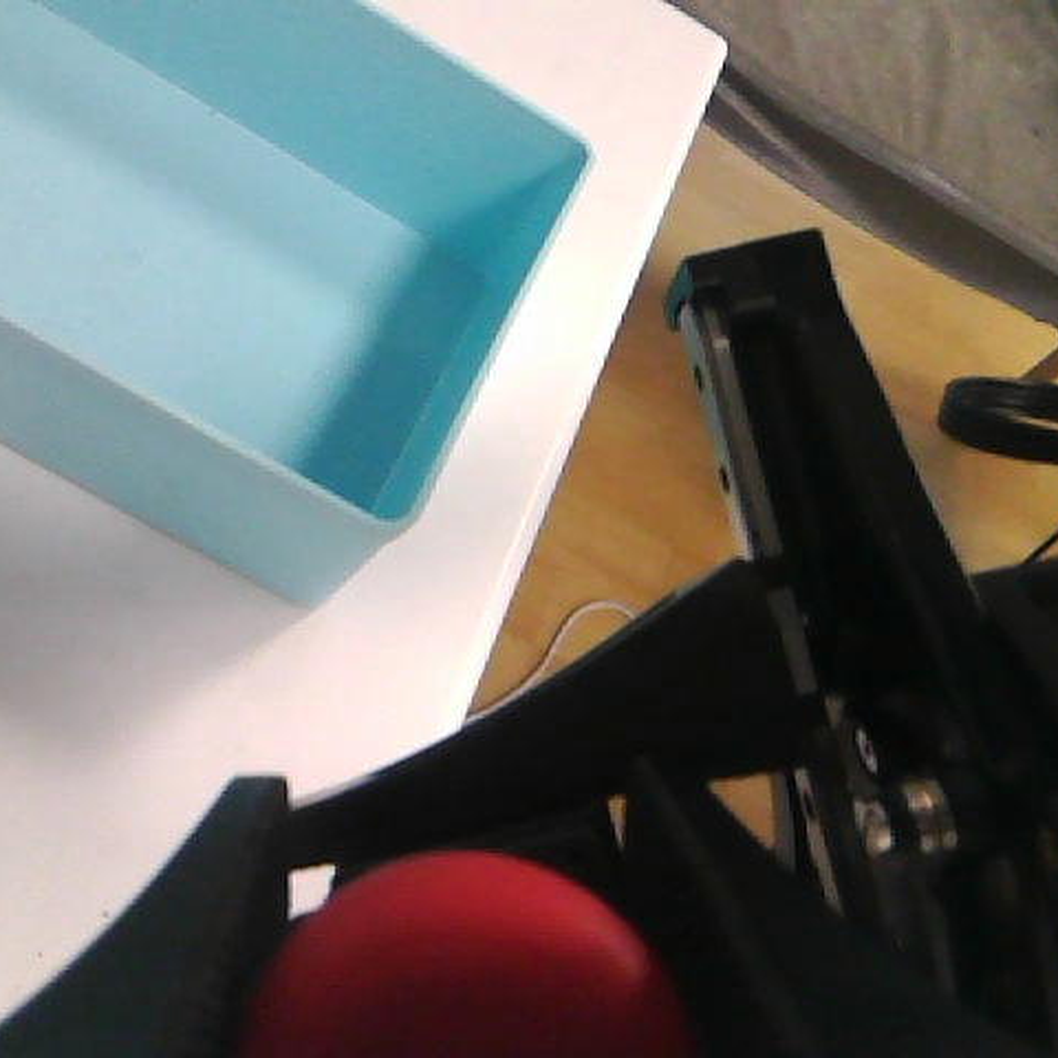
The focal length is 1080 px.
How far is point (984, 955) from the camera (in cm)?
12.8
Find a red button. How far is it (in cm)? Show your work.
Location: (468, 966)
Edges: (278, 954), (651, 954)
Size in pixels = 651 - 278 = 373 px
Real size ≈ 2.8 cm
Depth = focal length · real size / size in pixels = 1080 · 2.8 / 373 = 8.1 cm
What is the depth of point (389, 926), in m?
0.081
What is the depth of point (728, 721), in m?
0.140
